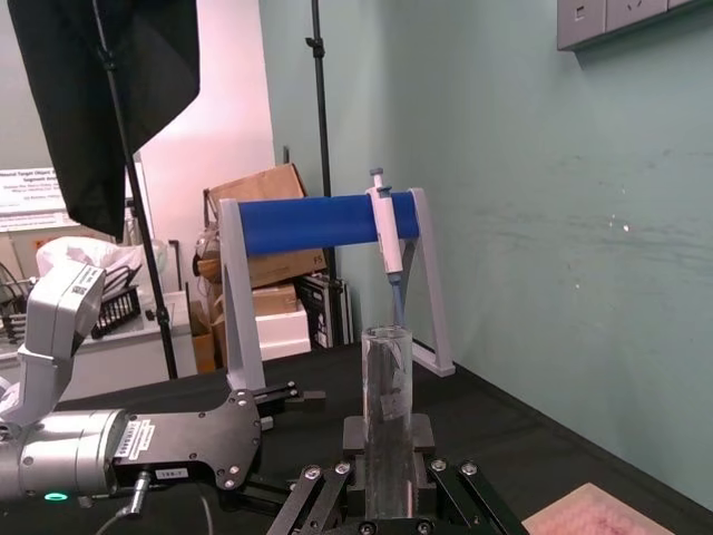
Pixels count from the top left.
Pick the nearer of the printed sign located at (28, 193) and the small label located at (132, 438).
small label
Pick the nearer of point (70, 25) and point (81, 371).
point (70, 25)
Pick the nearer of point (655, 343) and point (191, 169).
point (655, 343)
Pick the nearer of point (412, 96) and point (438, 439).
point (438, 439)
For this image, is point (569, 339) less than 40 centimetres away from the camera? Return a boolean.
false
How long would a straight line from the small label located at (132, 438) to the printed sign located at (28, 193) be? [cm]
258.8
Work out how far point (81, 371) is from point (438, 439). [cm]
98.0
